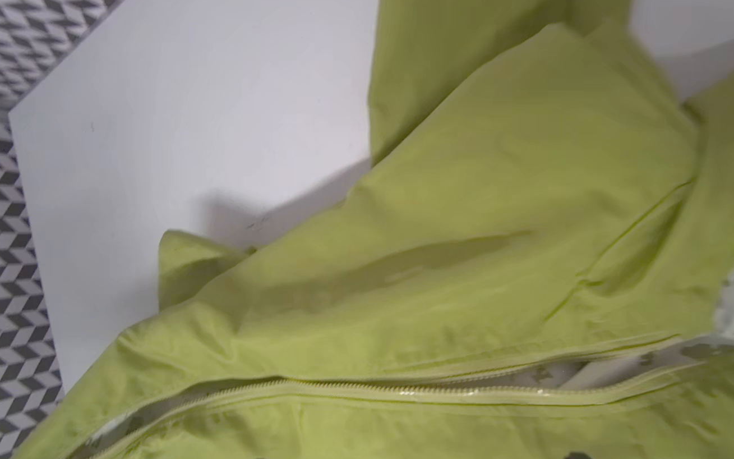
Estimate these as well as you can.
Can you see whether pixel (x=83, y=321) or pixel (x=535, y=399) is farther from the camera?
pixel (x=83, y=321)
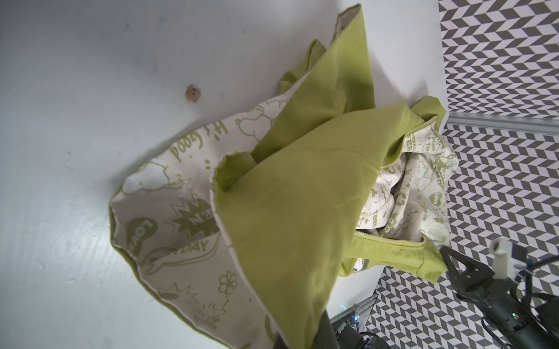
Can you see whether pixel (x=244, y=72) or pixel (x=451, y=68) is farther from the camera?
pixel (x=451, y=68)
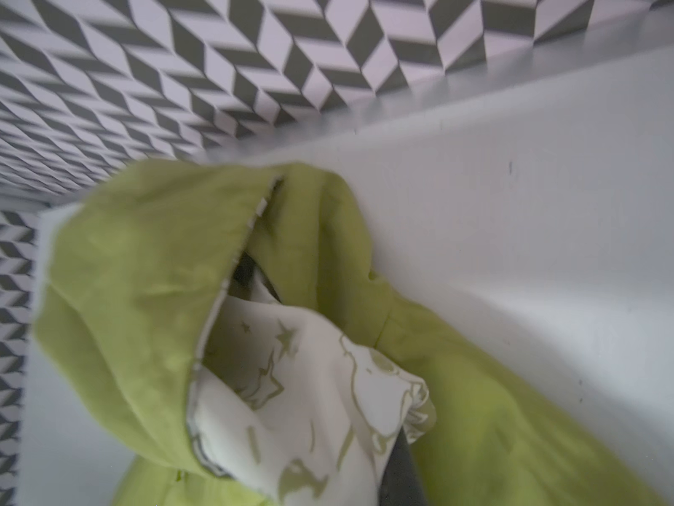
Can you see whether pixel (x=393, y=122) or pixel (x=489, y=71) is farther from the camera?
pixel (x=393, y=122)
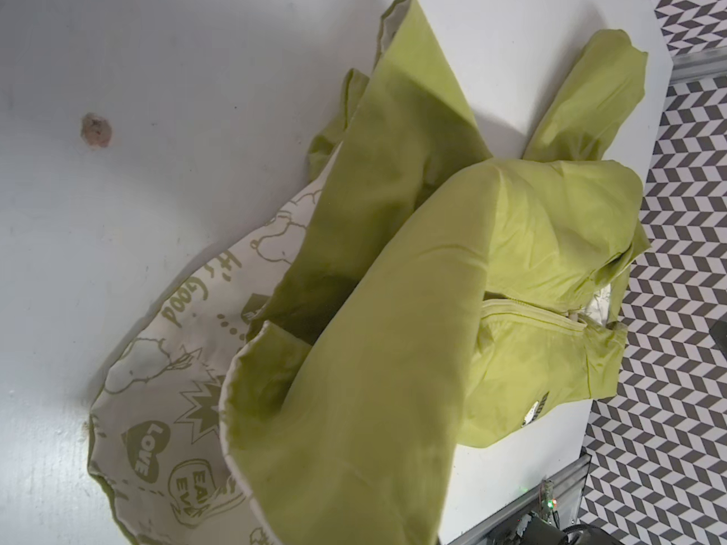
Can you see whether pixel (x=75, y=422) or pixel (x=495, y=103) is farther from the camera?
pixel (x=495, y=103)
